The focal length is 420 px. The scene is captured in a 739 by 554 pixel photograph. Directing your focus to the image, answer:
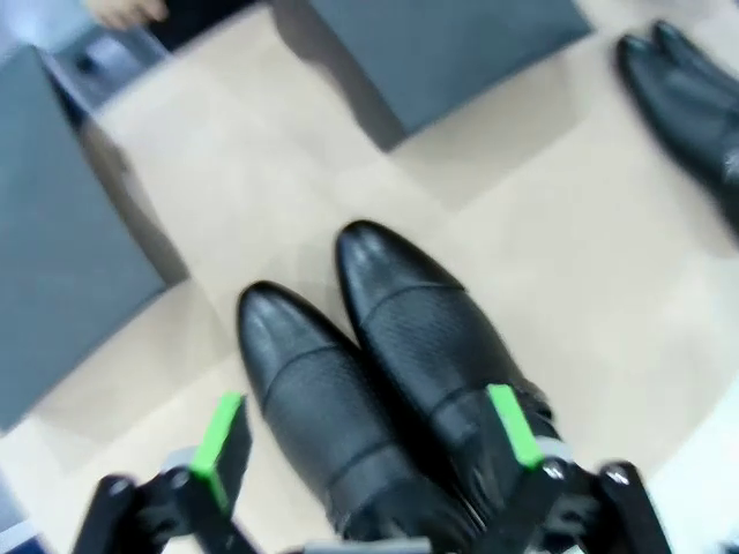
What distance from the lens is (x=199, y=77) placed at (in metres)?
0.33

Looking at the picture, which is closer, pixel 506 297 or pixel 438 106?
pixel 438 106

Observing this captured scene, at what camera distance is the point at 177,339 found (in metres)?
0.30

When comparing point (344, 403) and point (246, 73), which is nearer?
point (344, 403)

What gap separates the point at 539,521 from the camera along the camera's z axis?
80 mm

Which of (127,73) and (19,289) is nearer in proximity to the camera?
(19,289)

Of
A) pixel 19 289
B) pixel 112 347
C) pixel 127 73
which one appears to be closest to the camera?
pixel 19 289

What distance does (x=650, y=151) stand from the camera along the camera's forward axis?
1.089 feet

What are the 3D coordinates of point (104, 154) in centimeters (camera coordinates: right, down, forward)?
(-21.1, -10.3, 27.7)

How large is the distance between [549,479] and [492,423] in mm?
33

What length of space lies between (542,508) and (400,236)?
0.23 m

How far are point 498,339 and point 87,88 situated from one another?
151.8cm

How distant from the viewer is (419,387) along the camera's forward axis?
0.24m

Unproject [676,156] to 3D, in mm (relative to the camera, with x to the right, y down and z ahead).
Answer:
(302, -125, 321)

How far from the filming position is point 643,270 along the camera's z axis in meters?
0.32

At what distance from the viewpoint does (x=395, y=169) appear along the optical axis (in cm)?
32.3

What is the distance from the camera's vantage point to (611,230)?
323 millimetres

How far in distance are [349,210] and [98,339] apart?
8.15 inches

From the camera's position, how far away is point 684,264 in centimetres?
32.2

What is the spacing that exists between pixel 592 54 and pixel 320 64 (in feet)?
0.90

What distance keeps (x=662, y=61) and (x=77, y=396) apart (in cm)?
63.3

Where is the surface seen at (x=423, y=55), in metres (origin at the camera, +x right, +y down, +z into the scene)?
(0.037, -0.156, 0.257)

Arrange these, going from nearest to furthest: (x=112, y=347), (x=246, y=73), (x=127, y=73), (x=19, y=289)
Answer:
(x=19, y=289) < (x=112, y=347) < (x=246, y=73) < (x=127, y=73)
